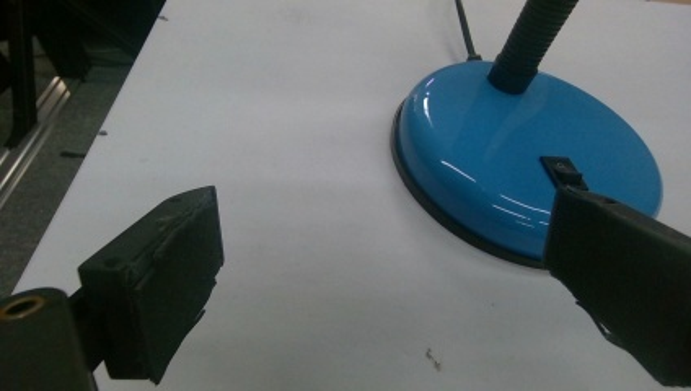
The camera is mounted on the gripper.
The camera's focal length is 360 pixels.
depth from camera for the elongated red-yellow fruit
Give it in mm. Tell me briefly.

I don't see any elongated red-yellow fruit in this image.

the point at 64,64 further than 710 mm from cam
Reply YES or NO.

YES

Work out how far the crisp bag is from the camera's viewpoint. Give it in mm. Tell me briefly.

No crisp bag in view, so I can't say.

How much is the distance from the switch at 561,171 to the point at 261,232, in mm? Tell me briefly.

Around 139 mm.

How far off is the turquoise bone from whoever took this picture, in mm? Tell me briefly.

The camera can't see the turquoise bone from here.

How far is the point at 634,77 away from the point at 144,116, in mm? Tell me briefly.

About 365 mm.

